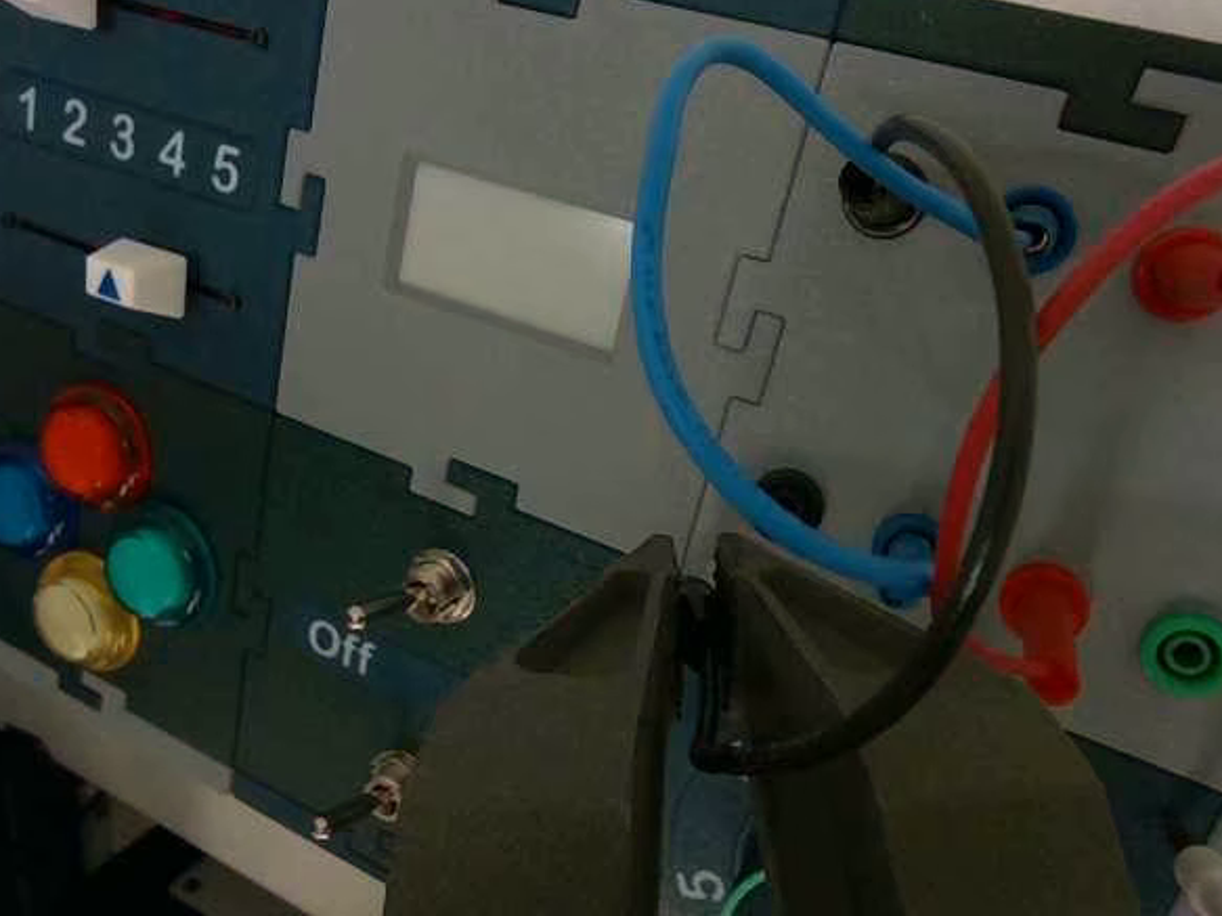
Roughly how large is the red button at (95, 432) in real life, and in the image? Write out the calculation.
Physical size ≈ 2.9 cm
Endpoints: (95, 384), (95, 506)
Size in the image = 506 − 384 = 122 px
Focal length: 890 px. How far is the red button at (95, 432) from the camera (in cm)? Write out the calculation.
Distance = focal length × physical size ÷ size in the image = 890 × 2.9 ÷ 122 = 21.2 cm
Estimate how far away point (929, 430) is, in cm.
15.0
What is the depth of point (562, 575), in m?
0.181
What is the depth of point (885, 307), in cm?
14.8
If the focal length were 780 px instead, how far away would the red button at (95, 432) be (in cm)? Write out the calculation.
Distance = focal length × physical size ÷ size in the image = 780 × 2.9 ÷ 122 = 18.5 cm
